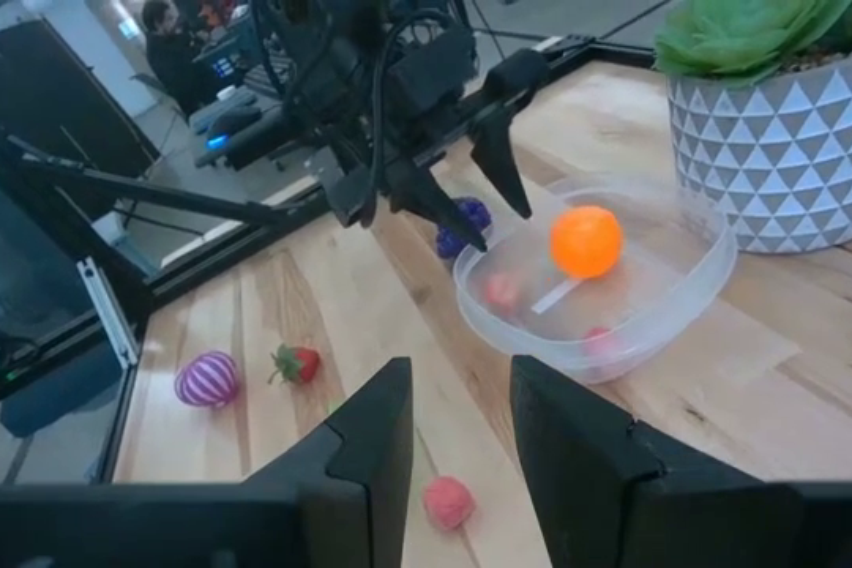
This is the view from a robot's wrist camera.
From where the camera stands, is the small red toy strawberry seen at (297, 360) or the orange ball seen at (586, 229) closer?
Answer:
Closer: the orange ball
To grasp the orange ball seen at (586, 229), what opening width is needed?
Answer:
That'd be about 0.050 meters.
